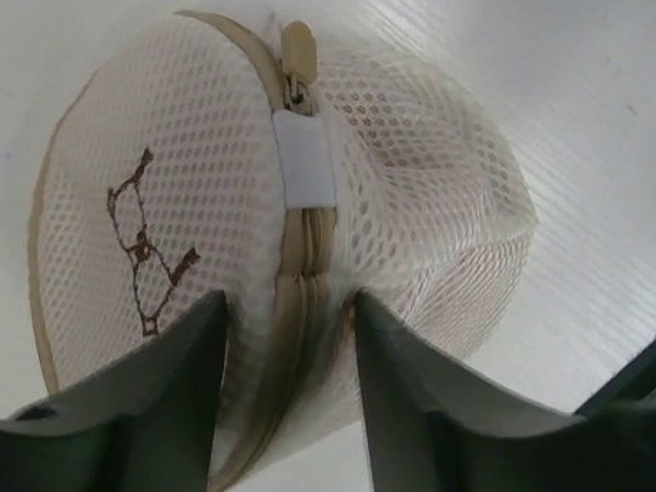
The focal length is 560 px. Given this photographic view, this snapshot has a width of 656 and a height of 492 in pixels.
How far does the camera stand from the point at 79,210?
20.2 cm

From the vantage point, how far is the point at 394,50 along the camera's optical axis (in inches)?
9.14

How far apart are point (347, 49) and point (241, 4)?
0.048m

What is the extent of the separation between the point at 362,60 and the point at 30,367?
228 millimetres

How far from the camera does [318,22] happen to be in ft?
0.756

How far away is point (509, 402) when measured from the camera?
0.255ft

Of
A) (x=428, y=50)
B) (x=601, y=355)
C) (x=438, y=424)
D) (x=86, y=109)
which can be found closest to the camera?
(x=438, y=424)

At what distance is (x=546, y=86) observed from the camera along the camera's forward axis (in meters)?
0.239

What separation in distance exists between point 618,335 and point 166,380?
253 millimetres

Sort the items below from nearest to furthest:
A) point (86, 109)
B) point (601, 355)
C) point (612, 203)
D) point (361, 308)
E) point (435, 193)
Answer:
point (361, 308) < point (435, 193) < point (86, 109) < point (612, 203) < point (601, 355)

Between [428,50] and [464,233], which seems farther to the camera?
[428,50]

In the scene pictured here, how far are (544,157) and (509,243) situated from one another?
0.050 m

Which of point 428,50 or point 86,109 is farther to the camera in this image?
point 428,50

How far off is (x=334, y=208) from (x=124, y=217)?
0.082m

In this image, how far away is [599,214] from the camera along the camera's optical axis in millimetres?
257

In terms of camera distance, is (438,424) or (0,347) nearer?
(438,424)

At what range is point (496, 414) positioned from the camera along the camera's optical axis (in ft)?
0.234

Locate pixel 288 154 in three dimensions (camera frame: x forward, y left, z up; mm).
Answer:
(136, 10, 22)

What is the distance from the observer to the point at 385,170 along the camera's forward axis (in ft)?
0.555

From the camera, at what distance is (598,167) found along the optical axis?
0.820 feet

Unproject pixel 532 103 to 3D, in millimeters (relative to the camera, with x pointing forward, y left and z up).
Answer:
(241, -87, 61)

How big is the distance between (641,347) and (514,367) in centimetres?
6.1

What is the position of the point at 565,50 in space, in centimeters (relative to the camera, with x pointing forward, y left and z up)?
(23.4, -9.8, 8.1)
